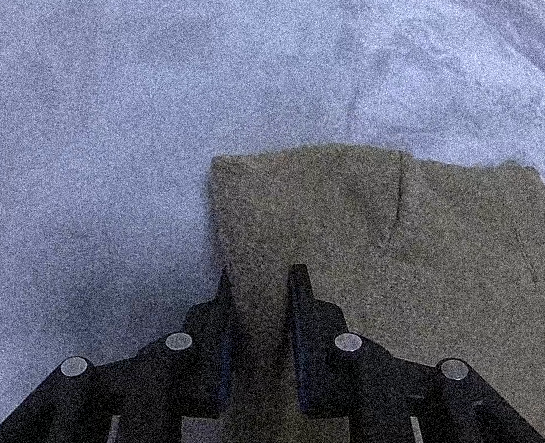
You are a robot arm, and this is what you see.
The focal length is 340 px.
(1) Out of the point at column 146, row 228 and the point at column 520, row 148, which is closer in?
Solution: the point at column 146, row 228
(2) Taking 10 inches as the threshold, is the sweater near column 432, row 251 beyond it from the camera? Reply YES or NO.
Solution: NO
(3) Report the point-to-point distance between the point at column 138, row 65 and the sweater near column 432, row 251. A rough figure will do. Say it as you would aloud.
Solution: six inches
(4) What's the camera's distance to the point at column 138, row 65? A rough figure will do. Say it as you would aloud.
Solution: five inches
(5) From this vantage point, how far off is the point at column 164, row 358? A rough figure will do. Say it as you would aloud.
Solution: three inches
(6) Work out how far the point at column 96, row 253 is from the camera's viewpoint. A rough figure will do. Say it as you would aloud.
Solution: five inches
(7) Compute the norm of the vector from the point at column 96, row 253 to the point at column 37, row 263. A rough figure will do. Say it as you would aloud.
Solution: one inch
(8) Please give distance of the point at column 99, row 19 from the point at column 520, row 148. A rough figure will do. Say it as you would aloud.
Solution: ten inches
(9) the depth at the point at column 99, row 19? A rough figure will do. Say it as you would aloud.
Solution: five inches
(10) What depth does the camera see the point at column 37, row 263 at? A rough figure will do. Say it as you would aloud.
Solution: four inches
